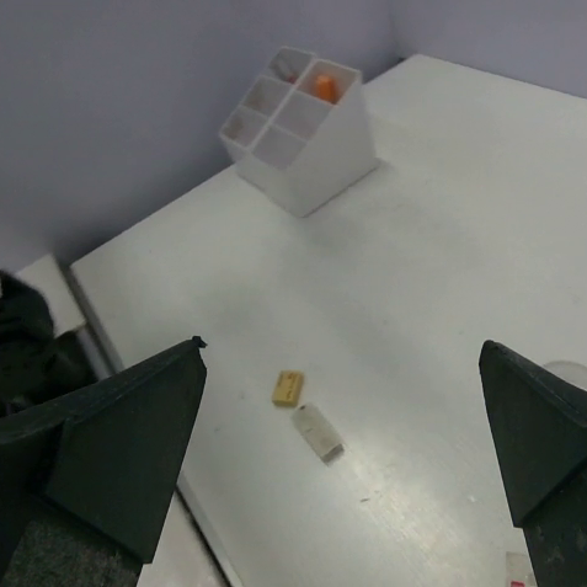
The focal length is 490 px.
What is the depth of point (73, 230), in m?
0.713
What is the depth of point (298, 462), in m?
0.417
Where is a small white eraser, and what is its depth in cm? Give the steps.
Location: (319, 433)
Opposite edges: (299, 408), (337, 456)
Span in pixels = √((337 − 299)² + (456 − 408)²) = 61 px
Physical span ≈ 5.6 cm
Distance from the camera = focal length × physical span ÷ span in pixels = 490 × 5.6 ÷ 61 = 45.0 cm
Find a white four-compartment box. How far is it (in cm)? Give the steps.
Location: (303, 147)
Opposite edges: (263, 190), (356, 71)
Span in pixels = √((356 − 263)² + (190 − 71)²) = 151 px
Physical span ≈ 19.9 cm
Distance from the camera = focal length × physical span ÷ span in pixels = 490 × 19.9 ÷ 151 = 64.6 cm
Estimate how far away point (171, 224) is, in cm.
70.5
